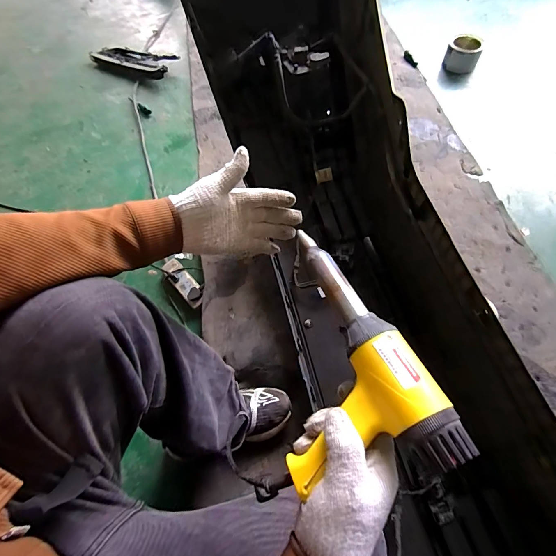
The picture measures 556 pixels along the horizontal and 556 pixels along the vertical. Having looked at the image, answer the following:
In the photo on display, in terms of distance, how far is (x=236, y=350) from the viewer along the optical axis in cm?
80.7

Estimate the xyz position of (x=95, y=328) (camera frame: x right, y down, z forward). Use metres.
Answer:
(-0.183, 0.050, 0.326)

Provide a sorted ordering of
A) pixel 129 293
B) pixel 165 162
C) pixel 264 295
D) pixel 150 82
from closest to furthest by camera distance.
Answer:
1. pixel 129 293
2. pixel 264 295
3. pixel 165 162
4. pixel 150 82

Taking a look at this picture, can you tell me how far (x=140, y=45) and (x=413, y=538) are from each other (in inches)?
88.70

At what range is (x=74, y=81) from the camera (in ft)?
4.98

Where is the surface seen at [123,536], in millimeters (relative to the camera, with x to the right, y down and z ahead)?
(-171, 286, 370)

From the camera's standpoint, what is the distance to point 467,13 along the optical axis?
1612 mm

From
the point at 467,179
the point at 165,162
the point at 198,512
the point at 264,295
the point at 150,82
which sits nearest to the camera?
the point at 198,512

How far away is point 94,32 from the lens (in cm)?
175.3

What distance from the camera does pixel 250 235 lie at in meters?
0.49

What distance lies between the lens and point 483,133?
3.818 ft

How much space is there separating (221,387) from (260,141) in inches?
28.30

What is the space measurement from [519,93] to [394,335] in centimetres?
150.5

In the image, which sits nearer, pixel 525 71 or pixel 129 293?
pixel 129 293

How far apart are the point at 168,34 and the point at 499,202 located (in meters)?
1.78

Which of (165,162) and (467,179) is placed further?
(165,162)

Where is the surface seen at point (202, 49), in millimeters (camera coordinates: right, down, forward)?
(-196, -593, 824)

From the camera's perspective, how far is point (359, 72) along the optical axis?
83.0 cm

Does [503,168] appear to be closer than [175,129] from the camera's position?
Yes

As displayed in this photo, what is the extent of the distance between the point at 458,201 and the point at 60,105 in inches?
67.13

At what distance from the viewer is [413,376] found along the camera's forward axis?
0.996 ft

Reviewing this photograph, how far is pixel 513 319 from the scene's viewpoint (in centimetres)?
82.7

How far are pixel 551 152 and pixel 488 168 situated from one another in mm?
247
